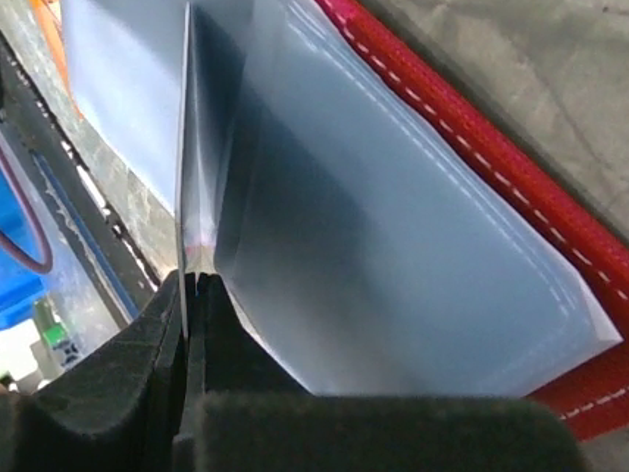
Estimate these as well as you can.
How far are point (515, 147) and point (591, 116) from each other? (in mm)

11

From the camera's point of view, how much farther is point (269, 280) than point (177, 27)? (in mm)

21

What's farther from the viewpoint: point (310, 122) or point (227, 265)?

point (227, 265)

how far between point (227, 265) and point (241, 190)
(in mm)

28

